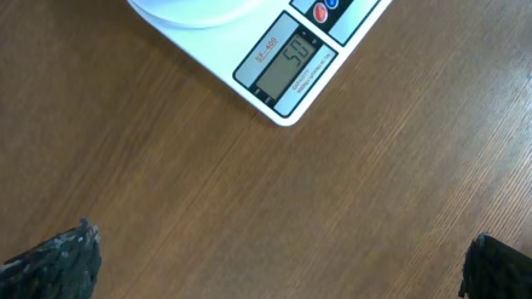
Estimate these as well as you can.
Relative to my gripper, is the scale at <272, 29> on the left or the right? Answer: left
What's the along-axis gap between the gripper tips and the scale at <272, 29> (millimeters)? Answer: roughly 239 mm
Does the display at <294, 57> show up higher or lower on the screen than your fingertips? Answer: higher
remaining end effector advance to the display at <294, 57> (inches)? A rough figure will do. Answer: roughly 9 in
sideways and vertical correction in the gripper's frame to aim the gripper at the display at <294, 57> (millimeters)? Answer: right by 5 mm / down by 24 mm
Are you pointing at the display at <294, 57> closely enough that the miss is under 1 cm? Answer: no
